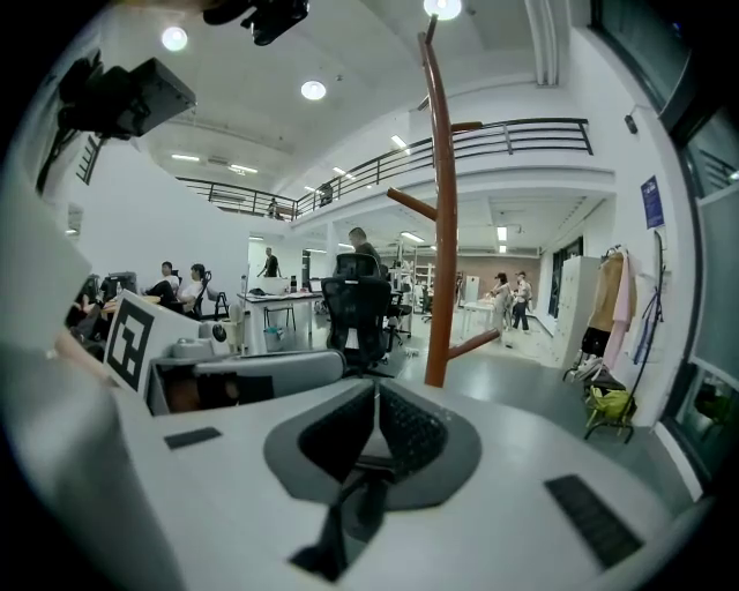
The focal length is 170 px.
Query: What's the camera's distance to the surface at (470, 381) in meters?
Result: The depth of the surface at (470, 381) is 1.80 meters.
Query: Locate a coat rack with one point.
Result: (439, 230)
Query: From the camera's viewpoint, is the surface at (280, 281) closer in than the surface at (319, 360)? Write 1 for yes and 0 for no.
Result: 0
